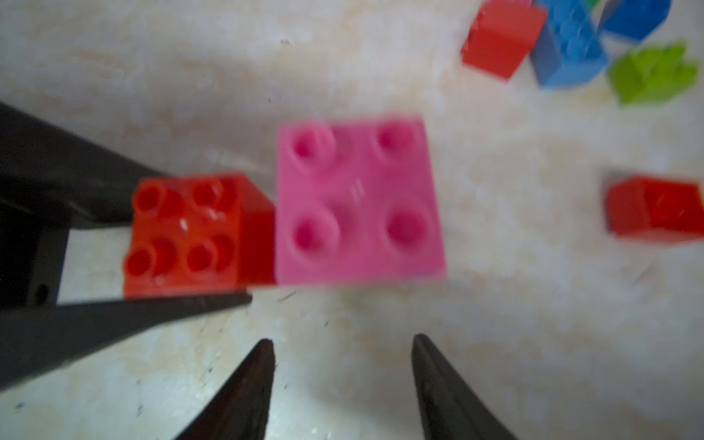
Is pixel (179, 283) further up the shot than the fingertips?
Yes.

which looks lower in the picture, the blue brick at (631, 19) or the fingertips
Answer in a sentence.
In the picture, the fingertips appear lower than the blue brick at (631, 19).

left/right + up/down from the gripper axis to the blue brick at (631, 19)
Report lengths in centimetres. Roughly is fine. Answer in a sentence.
In the tool frame, pointing the fingers straight at the blue brick at (631, 19) calls for a shift of 22 cm right and 13 cm up.

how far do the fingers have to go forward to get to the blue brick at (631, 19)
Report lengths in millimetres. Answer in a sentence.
Moving straight along its axis, the tool tip reaches the level of the blue brick at (631, 19) after 168 mm.

